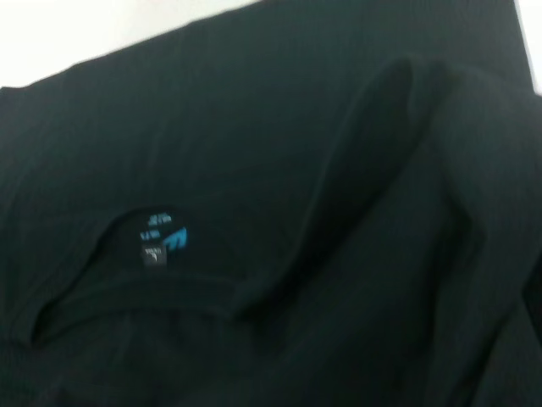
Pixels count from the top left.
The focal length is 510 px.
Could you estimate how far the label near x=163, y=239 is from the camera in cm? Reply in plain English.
That's 33.8 centimetres.
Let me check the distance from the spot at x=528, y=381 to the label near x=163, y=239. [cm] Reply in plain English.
22.4 centimetres or so.
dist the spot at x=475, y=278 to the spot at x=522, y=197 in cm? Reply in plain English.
4.4 centimetres
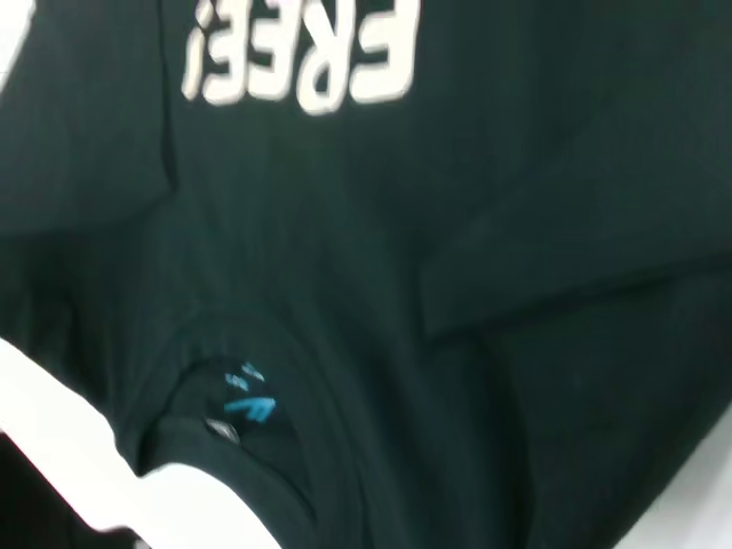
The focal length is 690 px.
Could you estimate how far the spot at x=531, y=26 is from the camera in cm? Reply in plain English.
That's 23.6 centimetres.
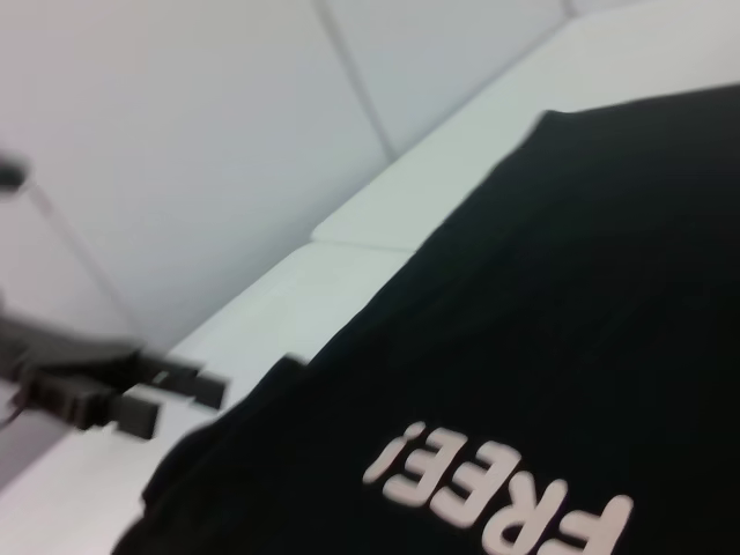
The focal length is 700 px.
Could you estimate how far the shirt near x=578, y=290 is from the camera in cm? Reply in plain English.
That's 49.4 centimetres.
